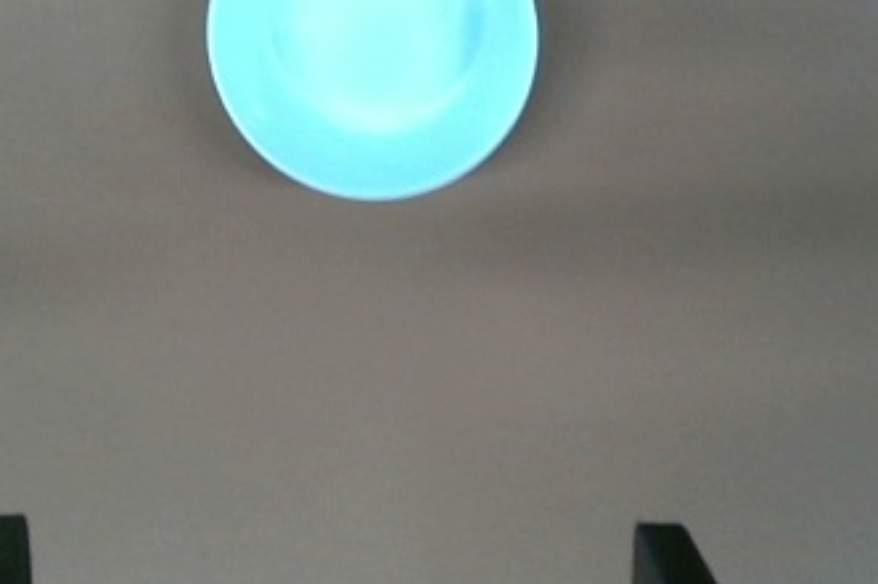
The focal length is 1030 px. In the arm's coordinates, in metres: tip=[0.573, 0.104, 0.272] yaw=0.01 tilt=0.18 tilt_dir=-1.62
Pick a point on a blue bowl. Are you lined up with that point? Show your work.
Blue bowl: pixel (374, 30)
Going straight down, the gripper lands at: (382, 126)
Error right in the picture ≈ -0.003 m
Error up in the picture ≈ 0.039 m
Picture right, in the arm's axes = (cos(yaw), sin(yaw)) = (cos(0.01), sin(0.01)) = (1.000, 0.010)
Picture up, in the arm's axes = (-sin(yaw), cos(yaw)) = (-0.010, 1.000)
Move = error right × picture right + error up × picture up = -0.003 × (1.000, 0.010) + 0.039 × (-0.010, 1.000) = (-0.003, 0.039) m
New position = tip + move = (0.573, 0.104) + (-0.003, 0.039) = (0.570, 0.143) m
Distance to move = √((-0.003)² + 0.039²) = 0.039 m
Lined up (within 0.02 m)? 0.039 ≥ 0.02, so no
